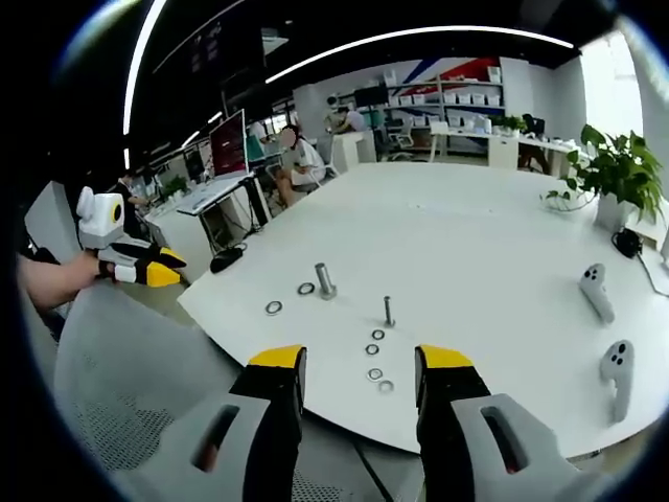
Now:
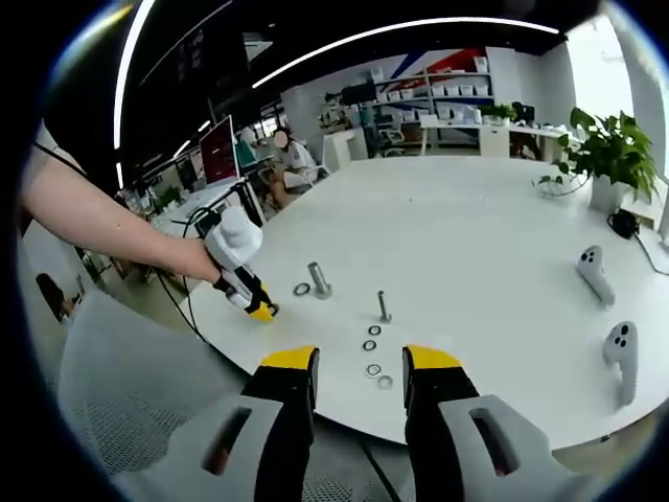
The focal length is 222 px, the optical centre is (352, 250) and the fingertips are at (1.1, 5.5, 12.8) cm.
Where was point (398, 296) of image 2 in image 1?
[403, 302]
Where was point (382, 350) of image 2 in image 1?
[384, 355]
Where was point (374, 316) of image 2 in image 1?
[378, 320]
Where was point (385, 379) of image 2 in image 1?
[387, 383]
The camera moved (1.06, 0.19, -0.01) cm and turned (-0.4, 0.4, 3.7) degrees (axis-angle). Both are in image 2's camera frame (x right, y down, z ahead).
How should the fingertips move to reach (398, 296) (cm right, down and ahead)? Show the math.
Match in image 1: (403, 302)
Lens distortion: small
Without the rotation = (403, 302) rotated by (0.4, -0.4, -3.7) degrees = (404, 297)
Disparity in x = 404 − 398 = 6 px, too small to triangulate
Depth ≈ 35.5 cm
Right of the camera ≈ 7.7 cm
Down from the camera ≈ 7.6 cm
Offset = (right, down, depth) − fingertips = (7.7, 7.6, 35.5) − (1.1, 5.5, 12.8) = (6.6, 2.1, 22.7) cm
Is that point where the fingertips would close? no
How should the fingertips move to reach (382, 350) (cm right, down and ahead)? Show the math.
Match in image 1: (384, 355)
Lens distortion: small
Without the rotation = (384, 355) rotated by (0.4, -0.4, -3.7) degrees = (389, 351)
Disparity in x = 389 − 382 = 7 px, too small to triangulate
Depth ≈ 28.0 cm
Right of the camera ≈ 4.1 cm
Down from the camera ≈ 13.7 cm
Offset = (right, down, depth) − fingertips = (4.1, 13.7, 28.0) − (1.1, 5.5, 12.8) = (3.0, 8.2, 15.2) cm
Is that point where the fingertips would close? no
